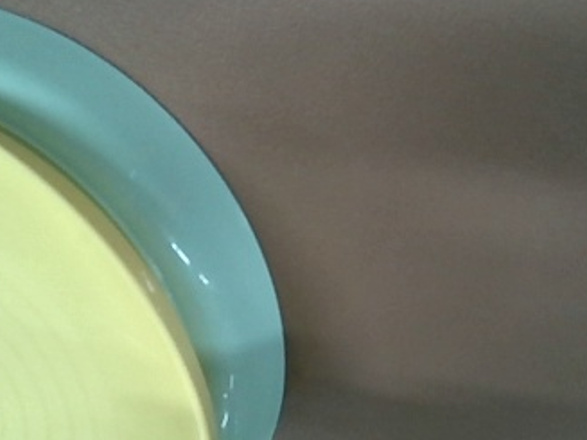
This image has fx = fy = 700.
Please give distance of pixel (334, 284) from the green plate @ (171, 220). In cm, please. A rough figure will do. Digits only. 4
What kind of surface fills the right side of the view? A plain brownish-grey surface
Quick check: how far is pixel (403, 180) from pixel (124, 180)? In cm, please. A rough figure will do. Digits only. 7
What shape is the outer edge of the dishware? Curved, like part of a circle
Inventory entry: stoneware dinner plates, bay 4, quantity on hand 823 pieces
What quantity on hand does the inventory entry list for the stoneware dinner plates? The entry lists 823 pieces on hand.
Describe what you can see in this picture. A yellow dish sits inside a larger blue-green one at the left, and both are cut off by the edge of the photo. The blue-green rim is glossy, with a few bright reflections. The rest of the view is a plain brownish-grey surface with soft shadows.
